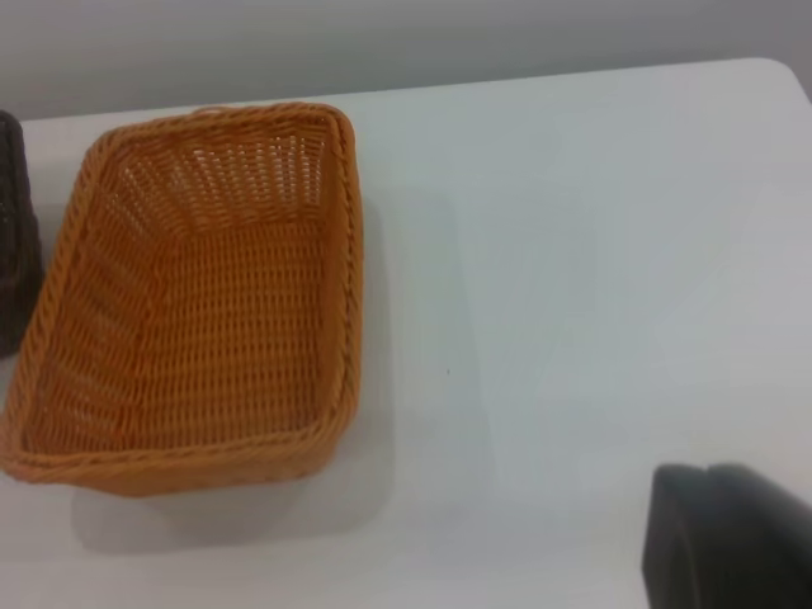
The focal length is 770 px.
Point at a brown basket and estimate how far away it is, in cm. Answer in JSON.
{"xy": [190, 355], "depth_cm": 48.2}
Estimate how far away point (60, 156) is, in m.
0.621
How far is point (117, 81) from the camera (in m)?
0.701
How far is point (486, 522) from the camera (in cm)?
39.8
